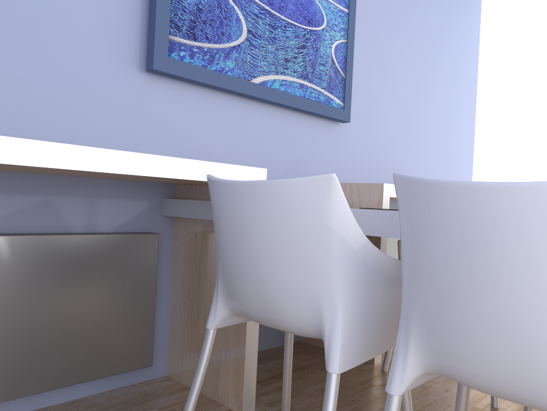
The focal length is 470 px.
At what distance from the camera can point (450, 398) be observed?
184cm

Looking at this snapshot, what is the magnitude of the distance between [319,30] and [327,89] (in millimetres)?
299

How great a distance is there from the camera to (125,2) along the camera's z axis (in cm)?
174

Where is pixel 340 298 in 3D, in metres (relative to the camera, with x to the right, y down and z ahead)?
(0.15, 0.20, 1.04)

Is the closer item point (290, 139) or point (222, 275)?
point (222, 275)

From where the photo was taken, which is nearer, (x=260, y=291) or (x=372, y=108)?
(x=260, y=291)

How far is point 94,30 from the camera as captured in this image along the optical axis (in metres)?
1.66

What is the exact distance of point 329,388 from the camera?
1013 mm

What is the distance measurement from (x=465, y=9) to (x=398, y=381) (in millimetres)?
3744

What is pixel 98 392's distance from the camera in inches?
67.8

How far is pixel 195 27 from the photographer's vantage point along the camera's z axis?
1881 mm

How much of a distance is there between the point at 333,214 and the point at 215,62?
1181 millimetres

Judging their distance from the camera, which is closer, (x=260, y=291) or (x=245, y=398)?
(x=260, y=291)

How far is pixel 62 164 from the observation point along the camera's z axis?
1.15 metres

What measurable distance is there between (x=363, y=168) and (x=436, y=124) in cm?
103

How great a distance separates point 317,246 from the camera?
3.38ft

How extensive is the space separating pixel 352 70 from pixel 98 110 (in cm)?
149

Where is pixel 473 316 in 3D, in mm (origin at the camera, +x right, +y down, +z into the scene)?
(325, 181, 772)

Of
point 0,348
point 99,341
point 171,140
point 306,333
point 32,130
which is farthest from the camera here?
point 171,140

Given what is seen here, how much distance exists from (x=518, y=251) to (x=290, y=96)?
5.64ft

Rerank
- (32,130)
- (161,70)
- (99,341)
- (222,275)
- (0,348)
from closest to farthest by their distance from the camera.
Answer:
(222,275) < (0,348) < (32,130) < (99,341) < (161,70)

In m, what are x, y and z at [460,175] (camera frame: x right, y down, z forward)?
(1.53, -0.24, 3.89)

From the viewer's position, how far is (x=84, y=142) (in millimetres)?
1650
